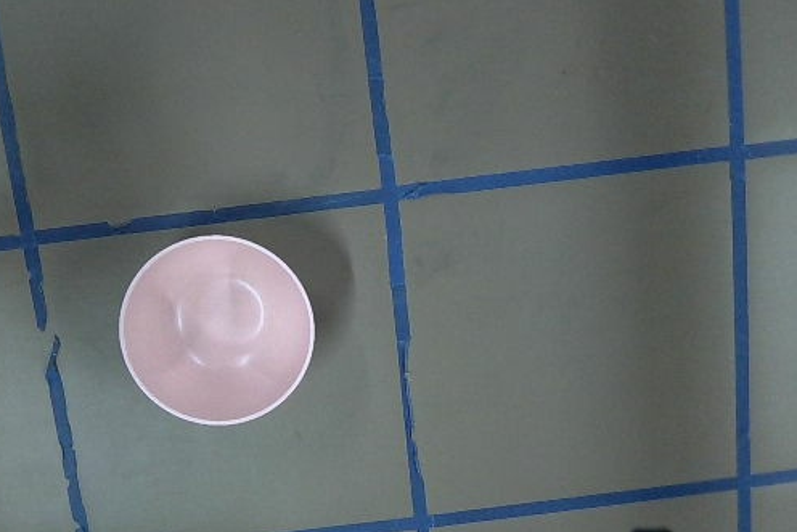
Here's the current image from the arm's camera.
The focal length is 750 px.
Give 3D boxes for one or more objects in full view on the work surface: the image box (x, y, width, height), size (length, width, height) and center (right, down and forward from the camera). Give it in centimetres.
pink bowl: [119, 235, 196, 189], [11.7, 11.7, 4.2], [-11.5, 4.0, 48.1] cm

